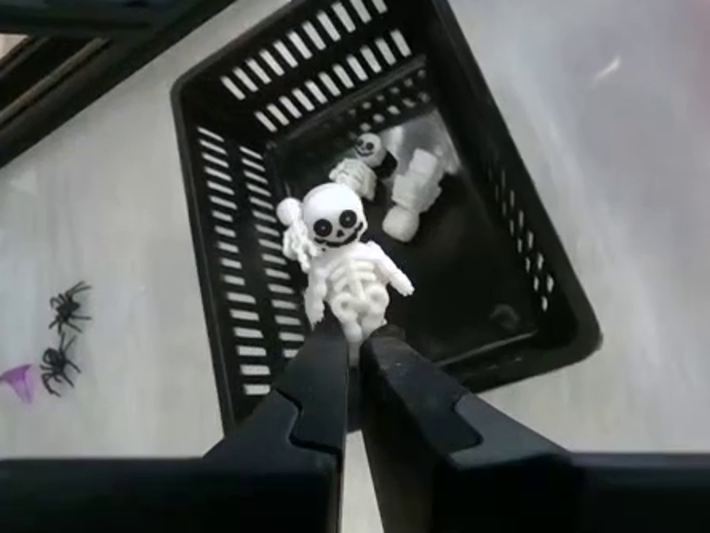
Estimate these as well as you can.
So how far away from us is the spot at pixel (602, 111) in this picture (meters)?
Roughly 0.194 metres.
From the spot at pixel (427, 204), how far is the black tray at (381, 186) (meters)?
About 0.024 metres, straight-line.
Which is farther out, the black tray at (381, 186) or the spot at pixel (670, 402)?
It's the black tray at (381, 186).
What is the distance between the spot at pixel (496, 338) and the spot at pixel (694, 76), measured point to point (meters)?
They're about 0.111 metres apart.
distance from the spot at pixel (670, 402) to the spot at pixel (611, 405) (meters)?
It comes to 0.016 metres.
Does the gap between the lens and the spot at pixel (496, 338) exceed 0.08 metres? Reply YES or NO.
YES
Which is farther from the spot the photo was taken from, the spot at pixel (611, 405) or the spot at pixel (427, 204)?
Farther: the spot at pixel (427, 204)
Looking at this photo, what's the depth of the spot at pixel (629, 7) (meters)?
Roughly 0.199 metres from the viewpoint.
